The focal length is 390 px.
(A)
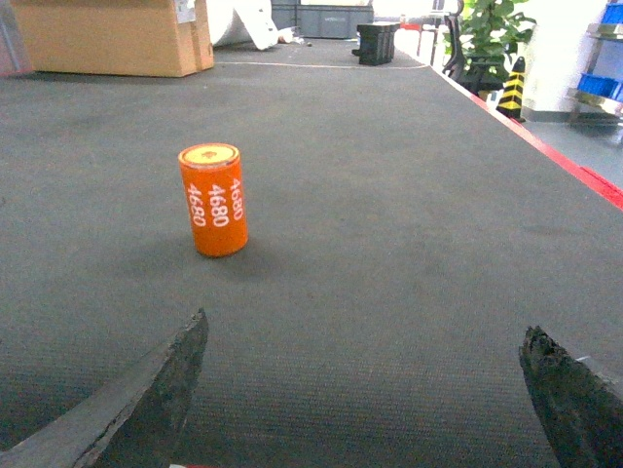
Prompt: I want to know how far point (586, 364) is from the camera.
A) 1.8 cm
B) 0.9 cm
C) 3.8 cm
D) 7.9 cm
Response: D) 7.9 cm

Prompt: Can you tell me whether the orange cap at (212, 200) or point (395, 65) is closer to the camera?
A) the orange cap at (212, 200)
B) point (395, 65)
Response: A) the orange cap at (212, 200)

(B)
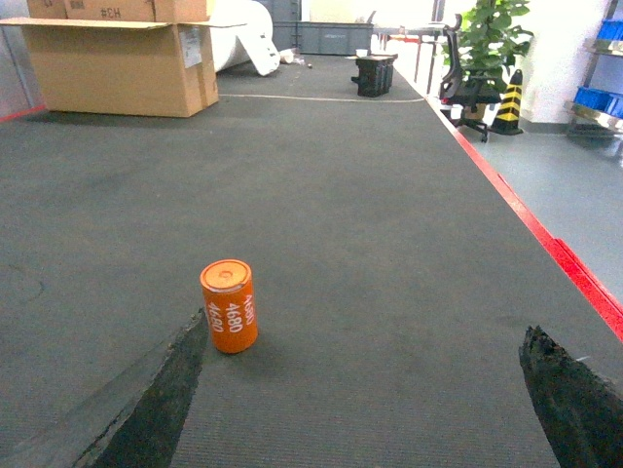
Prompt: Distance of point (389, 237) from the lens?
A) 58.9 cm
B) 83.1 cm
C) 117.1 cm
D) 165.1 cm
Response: A) 58.9 cm

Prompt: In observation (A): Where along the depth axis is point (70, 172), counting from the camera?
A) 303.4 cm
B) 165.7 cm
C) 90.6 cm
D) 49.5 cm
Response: D) 49.5 cm

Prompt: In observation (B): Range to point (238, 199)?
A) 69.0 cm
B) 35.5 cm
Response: A) 69.0 cm

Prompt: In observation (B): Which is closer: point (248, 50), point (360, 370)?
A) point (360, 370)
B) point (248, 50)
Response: A) point (360, 370)

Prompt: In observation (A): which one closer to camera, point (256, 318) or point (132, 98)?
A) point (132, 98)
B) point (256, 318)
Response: B) point (256, 318)

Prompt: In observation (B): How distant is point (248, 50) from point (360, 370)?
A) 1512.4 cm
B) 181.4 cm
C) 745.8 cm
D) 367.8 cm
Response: B) 181.4 cm

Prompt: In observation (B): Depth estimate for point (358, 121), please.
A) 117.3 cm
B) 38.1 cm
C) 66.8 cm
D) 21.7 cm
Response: A) 117.3 cm

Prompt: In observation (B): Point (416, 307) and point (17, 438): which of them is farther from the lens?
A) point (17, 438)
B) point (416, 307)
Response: B) point (416, 307)

